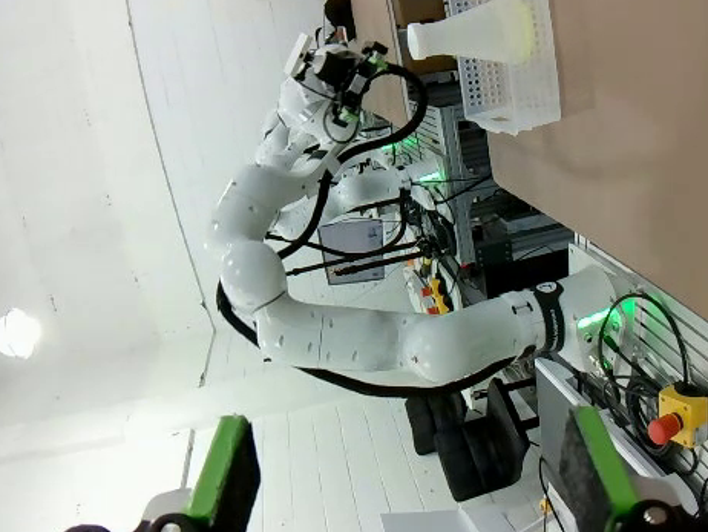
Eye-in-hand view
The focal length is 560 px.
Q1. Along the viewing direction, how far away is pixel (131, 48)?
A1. Looking through the camera, pixel (131, 48) is about 4.02 m away.

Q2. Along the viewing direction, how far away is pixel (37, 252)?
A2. Looking through the camera, pixel (37, 252) is about 4.42 m away.

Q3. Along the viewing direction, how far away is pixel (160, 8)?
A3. Looking through the camera, pixel (160, 8) is about 3.95 m away.

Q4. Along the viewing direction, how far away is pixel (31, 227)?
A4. Looking through the camera, pixel (31, 227) is about 4.34 m away.

